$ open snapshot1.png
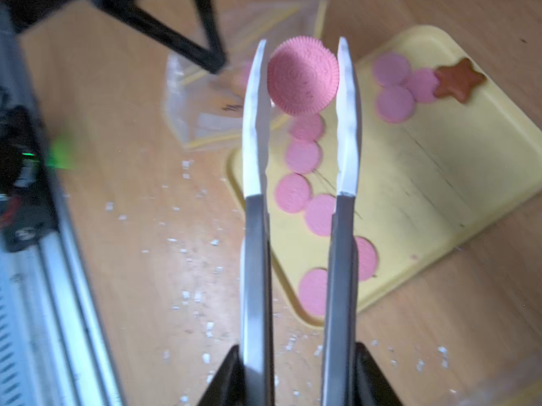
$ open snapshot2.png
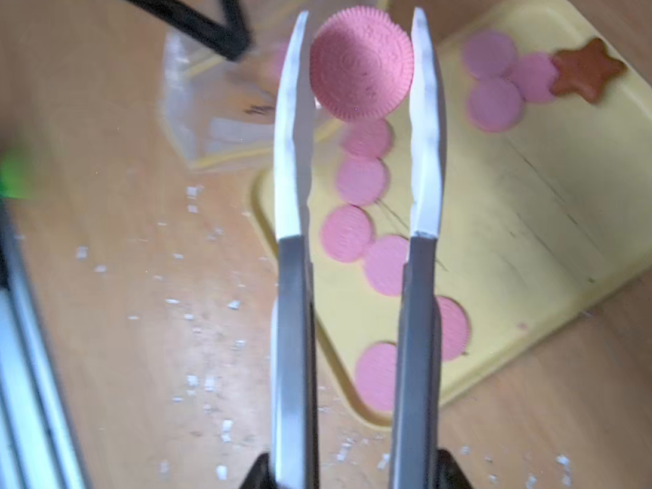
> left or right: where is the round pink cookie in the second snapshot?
right
